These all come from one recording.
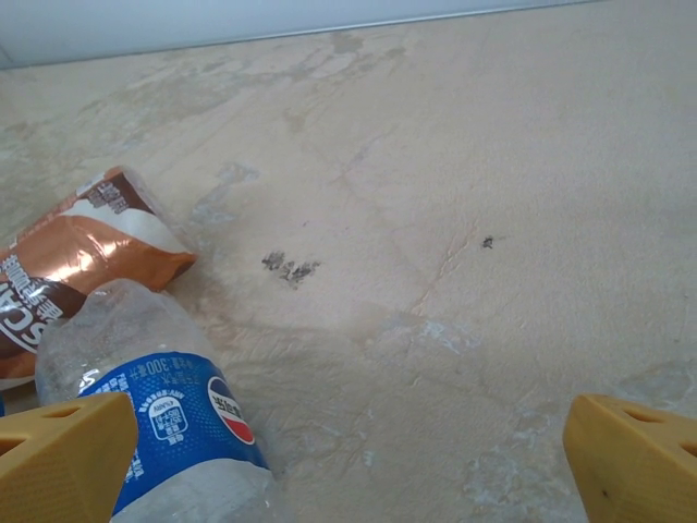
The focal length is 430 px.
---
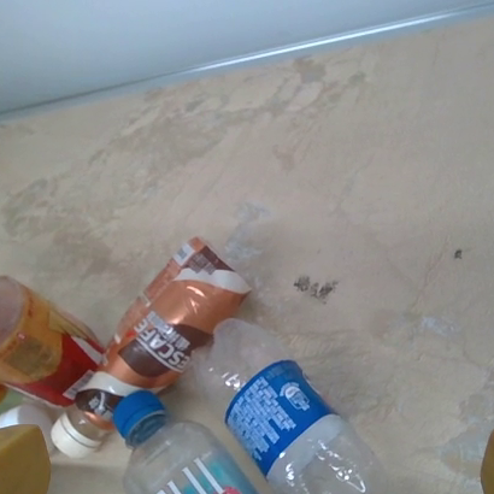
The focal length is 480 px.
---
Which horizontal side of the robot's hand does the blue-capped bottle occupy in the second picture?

right

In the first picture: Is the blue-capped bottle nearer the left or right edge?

left

